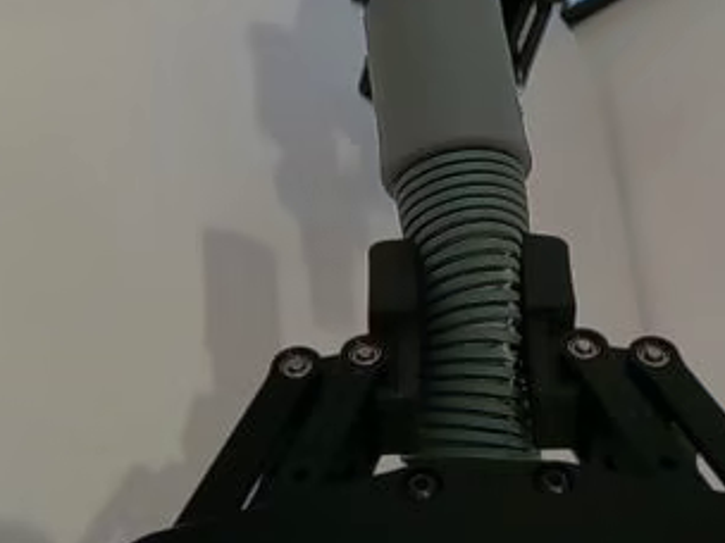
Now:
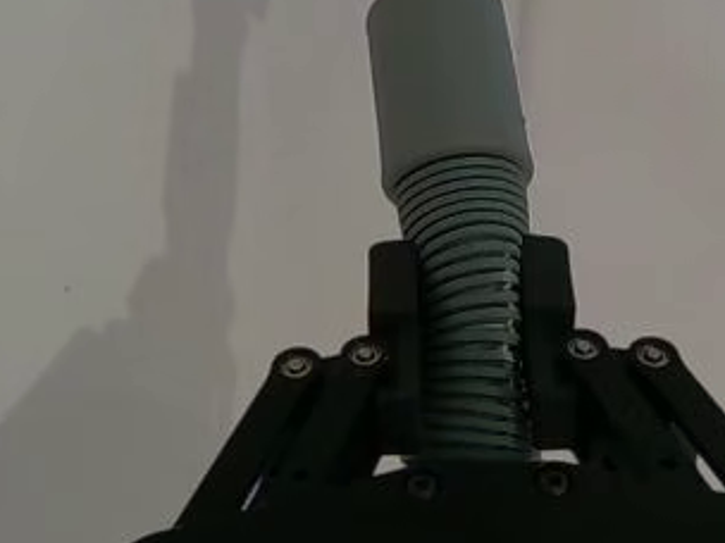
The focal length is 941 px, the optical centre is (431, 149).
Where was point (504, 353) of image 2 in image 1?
moved
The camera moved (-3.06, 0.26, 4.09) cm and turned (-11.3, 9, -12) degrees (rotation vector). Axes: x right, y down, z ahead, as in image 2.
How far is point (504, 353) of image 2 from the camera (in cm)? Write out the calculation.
Same point in image 1: it moved, so can't triangulate
Depth by eye ≈ 15.7 cm
